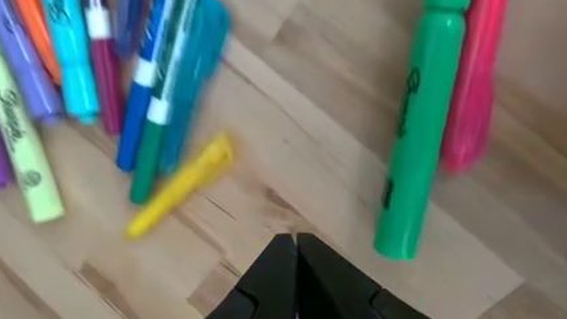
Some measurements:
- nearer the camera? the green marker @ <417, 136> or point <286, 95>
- The nearer one is the green marker @ <417, 136>.
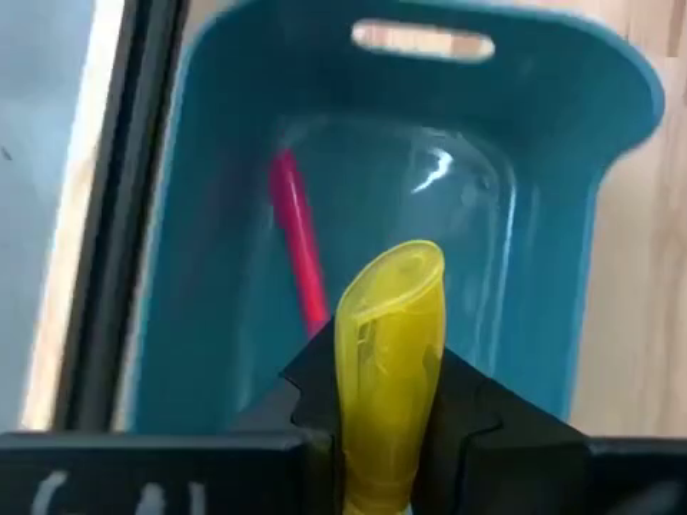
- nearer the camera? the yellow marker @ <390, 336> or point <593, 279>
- The nearer one is the yellow marker @ <390, 336>.
